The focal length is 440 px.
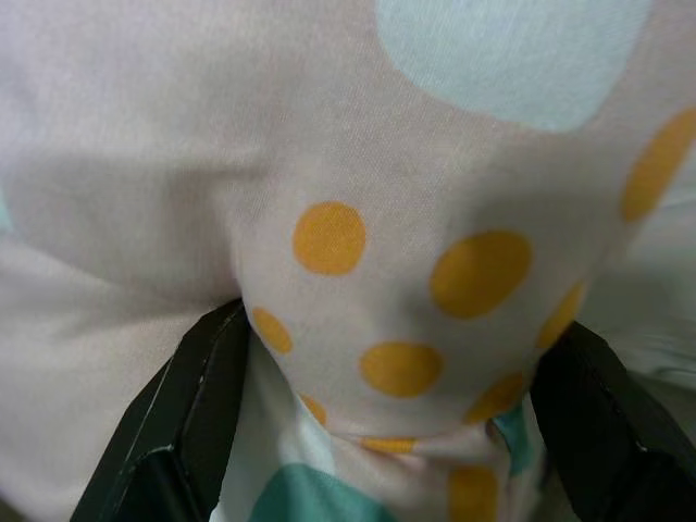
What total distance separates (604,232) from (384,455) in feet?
0.189

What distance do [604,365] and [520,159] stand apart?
4.3cm

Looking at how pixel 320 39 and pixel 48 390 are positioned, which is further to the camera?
pixel 48 390

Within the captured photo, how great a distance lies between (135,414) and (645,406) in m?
0.083

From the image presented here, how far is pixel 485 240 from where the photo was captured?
0.210 feet

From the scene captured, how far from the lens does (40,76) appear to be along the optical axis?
0.067 meters

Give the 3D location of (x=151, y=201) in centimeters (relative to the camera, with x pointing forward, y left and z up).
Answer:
(7.2, 3.2, 0.9)

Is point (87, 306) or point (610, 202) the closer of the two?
point (610, 202)

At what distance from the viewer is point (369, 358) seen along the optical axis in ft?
0.249

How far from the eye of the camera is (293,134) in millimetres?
66

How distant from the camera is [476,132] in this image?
0.060 metres

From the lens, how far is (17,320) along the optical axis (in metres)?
0.097

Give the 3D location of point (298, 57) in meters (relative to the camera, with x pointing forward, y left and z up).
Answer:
(0.061, 0.007, 0.028)

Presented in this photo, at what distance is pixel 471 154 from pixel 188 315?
2.71 inches

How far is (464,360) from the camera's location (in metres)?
0.075

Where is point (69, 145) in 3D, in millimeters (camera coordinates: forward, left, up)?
(68, 44, 17)

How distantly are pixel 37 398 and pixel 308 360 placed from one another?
0.234 feet

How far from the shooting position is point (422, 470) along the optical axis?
8.6 cm

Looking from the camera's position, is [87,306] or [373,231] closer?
[373,231]

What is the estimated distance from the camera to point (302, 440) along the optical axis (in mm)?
95

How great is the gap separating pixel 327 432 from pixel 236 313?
0.104 ft
